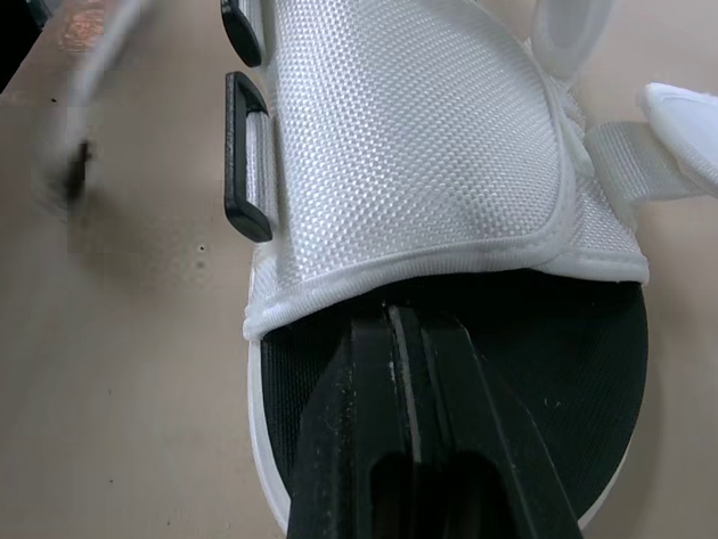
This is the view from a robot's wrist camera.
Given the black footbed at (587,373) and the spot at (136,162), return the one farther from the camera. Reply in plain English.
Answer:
Of the black footbed at (587,373) and the spot at (136,162), the one with the larger depth is the spot at (136,162).
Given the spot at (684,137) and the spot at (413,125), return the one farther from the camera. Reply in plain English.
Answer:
Of the spot at (684,137) and the spot at (413,125), the one with the larger depth is the spot at (684,137).
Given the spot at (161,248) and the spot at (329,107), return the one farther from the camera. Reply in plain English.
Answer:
Of the spot at (161,248) and the spot at (329,107), the one with the larger depth is the spot at (161,248).
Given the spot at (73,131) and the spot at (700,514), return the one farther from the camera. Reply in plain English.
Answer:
Of the spot at (73,131) and the spot at (700,514), the one with the larger depth is the spot at (73,131).
